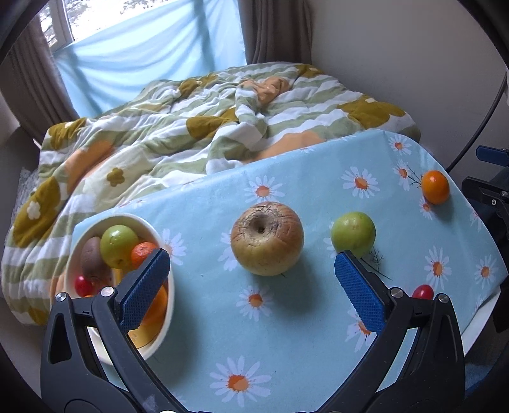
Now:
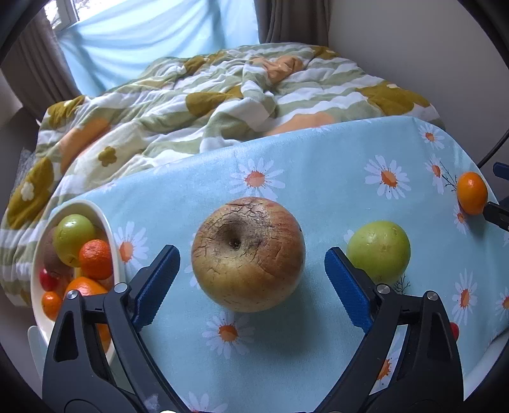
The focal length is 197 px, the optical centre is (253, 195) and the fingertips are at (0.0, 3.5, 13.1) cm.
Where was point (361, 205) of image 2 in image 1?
[340, 203]
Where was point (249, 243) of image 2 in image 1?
[271, 227]
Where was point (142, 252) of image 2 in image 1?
[181, 250]
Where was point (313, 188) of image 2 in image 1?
[305, 194]
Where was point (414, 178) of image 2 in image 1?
[382, 181]
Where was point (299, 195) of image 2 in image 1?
[295, 200]
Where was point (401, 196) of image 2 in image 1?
[371, 195]
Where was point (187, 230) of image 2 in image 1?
[217, 230]
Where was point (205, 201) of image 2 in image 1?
[228, 209]
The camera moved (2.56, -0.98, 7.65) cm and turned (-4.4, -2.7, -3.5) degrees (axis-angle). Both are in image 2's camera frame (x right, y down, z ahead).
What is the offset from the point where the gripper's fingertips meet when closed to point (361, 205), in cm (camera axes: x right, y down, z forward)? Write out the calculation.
Match in image 1: (340, 203)
Lens distortion: noticeable, but triangulation still works here
Corrected for the turn = (340, 203) rotated by (4.4, 2.7, 3.5) degrees = (351, 194)
Parallax in y = 194 - 205 = -11 px
Pixels from centre = 194 - 195 = -1 px
Depth = (focal length * move down - pixels from centre * move ahead) / parallax = (197 * (-0.98) - (-1) * 7.65) / (-11) = (-193.06 - (-7.65)) / (-11) = -185.41 / (-11) = 16.9 cm
Right of the camera ~ 10.4 cm
Down from the camera ~ 0.9 cm
Offset = (right, down, depth) - fingertips = (10.4, 0.9, 16.9) - (0.0, 3.5, 13.1) = (10.4, -2.6, 3.8) cm
If I closed now, would that point be between the fingertips? no
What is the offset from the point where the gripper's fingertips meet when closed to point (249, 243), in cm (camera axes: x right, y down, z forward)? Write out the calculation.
Match in image 1: (271, 227)
Lens distortion: small
Corrected for the turn = (271, 227) rotated by (4.4, 2.7, 3.5) degrees = (279, 213)
Parallax in x = 279 - 249 = 30 px
Pixels from centre = 279 - 253 = 26 px
Depth = (focal length * move right - pixels from centre * move ahead) / parallax = (197 * 2.56 - 26 * 7.65) / 30 = (504.32 - 198.9) / 30 = 305.42 / 30 = 10.2 cm
Right of the camera = (x - centre x) * depth / focal length = (249 - 253) * 10.2 / 197 = -0.2 cm
Down from the camera = (y - centre y) * depth / focal length = (243 - 195) * 10.2 / 197 = 2.5 cm
Offset = (right, down, depth) - fingertips = (-0.2, 2.5, 10.2) - (0.0, 3.5, 13.1) = (-0.2, -1.0, -2.9) cm
If I closed now, would that point be between the fingertips? maybe
